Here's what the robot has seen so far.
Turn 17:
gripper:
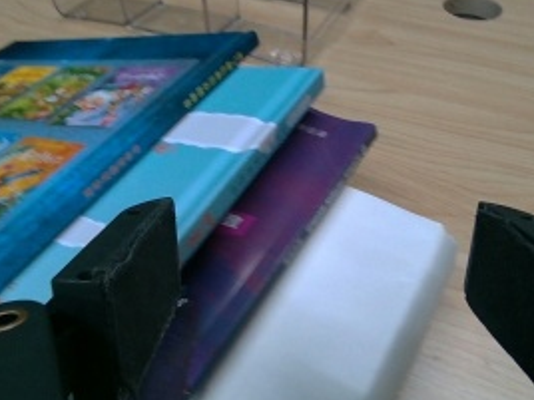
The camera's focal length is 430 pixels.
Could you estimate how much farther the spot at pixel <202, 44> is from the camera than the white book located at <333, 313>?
3.1 inches
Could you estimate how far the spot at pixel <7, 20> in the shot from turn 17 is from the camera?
15.8 inches
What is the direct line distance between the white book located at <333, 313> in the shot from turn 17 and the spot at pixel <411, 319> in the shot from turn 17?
1.1 inches
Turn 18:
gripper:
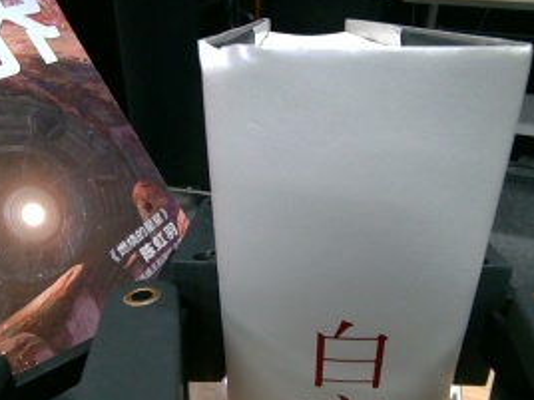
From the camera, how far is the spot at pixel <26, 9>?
7.0 inches
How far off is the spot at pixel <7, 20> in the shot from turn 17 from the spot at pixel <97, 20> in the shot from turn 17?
3.3 inches
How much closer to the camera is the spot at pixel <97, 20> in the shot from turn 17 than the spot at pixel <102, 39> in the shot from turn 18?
30.2 inches
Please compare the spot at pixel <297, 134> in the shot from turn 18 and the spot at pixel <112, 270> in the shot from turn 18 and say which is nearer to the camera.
The spot at pixel <297, 134> in the shot from turn 18
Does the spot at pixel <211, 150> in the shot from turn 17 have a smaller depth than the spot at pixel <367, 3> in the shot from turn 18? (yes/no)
Yes
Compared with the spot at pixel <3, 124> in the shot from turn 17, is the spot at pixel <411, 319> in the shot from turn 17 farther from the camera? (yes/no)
No
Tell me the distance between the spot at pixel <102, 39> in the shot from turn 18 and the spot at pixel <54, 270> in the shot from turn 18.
44.8 inches
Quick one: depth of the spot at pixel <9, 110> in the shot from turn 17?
8.8 inches
